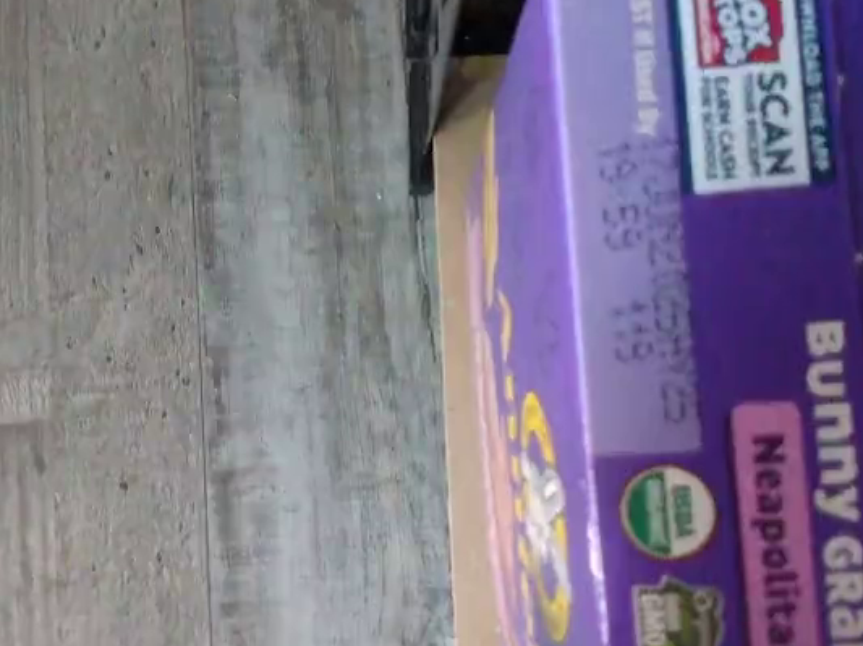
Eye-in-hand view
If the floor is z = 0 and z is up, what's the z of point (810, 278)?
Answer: 0.277m
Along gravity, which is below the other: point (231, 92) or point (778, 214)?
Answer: point (231, 92)
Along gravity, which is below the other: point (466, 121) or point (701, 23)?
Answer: point (466, 121)
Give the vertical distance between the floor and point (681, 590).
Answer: 0.274m
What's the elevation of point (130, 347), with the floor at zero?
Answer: 0.000m
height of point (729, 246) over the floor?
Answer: 0.276m
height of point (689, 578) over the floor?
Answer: 0.275m
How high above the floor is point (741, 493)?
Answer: 0.276m
